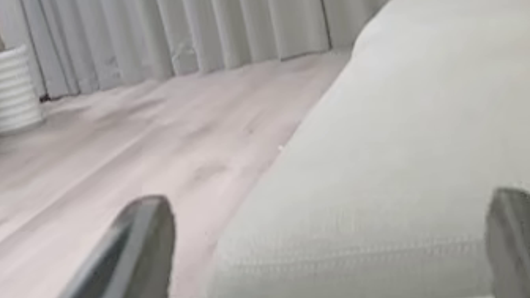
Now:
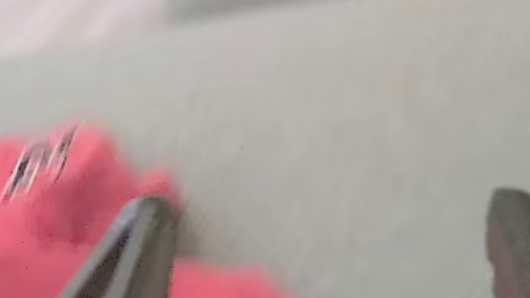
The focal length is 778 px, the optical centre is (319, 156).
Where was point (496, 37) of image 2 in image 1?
out of view
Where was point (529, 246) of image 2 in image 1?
on the gripper
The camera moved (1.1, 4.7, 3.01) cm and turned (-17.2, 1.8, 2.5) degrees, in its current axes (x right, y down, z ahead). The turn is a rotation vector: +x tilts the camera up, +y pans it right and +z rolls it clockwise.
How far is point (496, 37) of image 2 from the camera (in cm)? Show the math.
Match in image 1: out of view, so can't triangulate
Depth ≈ 35.3 cm
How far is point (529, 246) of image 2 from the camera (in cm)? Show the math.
Match in image 1: it moves with the camera, so can't triangulate
Depth ≈ 9.4 cm
